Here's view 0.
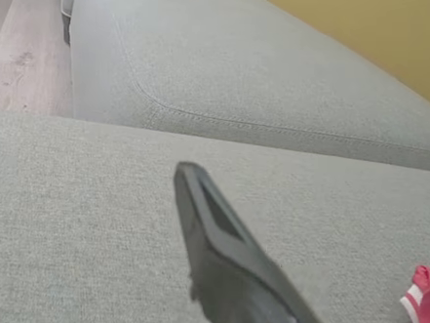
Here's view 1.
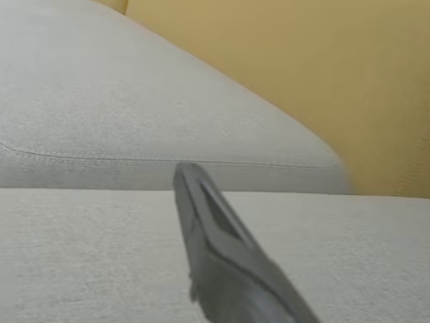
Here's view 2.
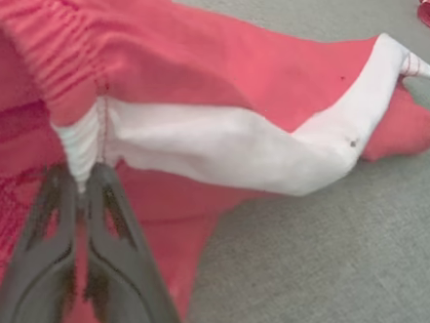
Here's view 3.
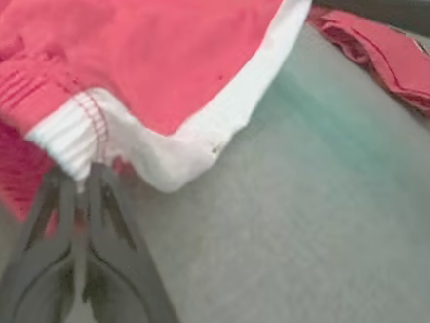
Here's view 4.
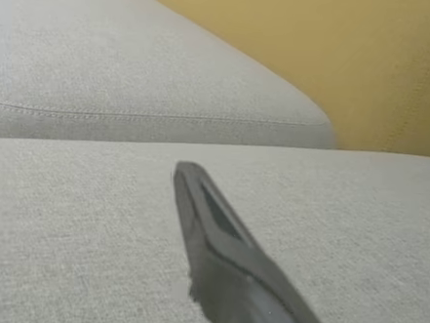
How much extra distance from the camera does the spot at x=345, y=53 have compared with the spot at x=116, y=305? 60.6 centimetres
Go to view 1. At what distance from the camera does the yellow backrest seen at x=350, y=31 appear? 84.7 centimetres
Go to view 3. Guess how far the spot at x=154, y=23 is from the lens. 26.6 centimetres
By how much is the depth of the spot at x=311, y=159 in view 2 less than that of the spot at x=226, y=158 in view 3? 8.3 centimetres
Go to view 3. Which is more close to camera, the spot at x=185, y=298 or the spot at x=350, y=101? the spot at x=185, y=298
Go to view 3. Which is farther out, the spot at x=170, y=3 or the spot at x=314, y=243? the spot at x=170, y=3
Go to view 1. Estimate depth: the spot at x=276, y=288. 7.9 centimetres
